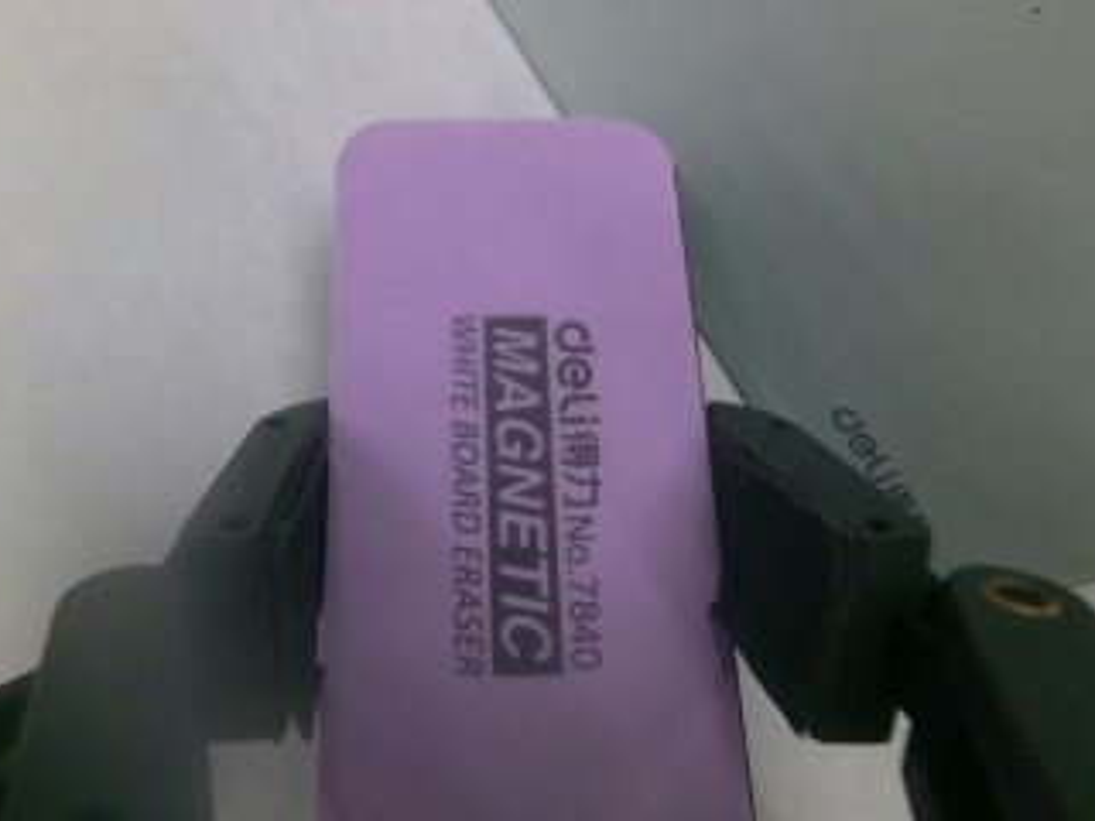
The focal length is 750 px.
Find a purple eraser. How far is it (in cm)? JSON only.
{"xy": [528, 699], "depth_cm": 7.4}
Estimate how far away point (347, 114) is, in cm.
14.4
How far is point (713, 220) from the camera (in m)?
0.12
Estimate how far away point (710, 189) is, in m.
0.12
